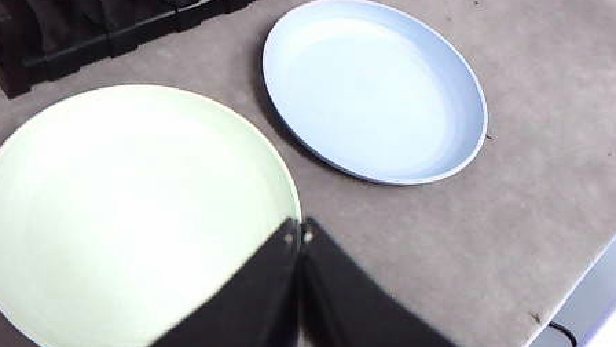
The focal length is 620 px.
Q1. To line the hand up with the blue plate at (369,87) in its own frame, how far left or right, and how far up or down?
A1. 0.061 m right and 0.099 m down.

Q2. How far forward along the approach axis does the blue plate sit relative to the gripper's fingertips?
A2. ~0.406 m.

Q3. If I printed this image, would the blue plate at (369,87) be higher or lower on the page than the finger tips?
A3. Higher.

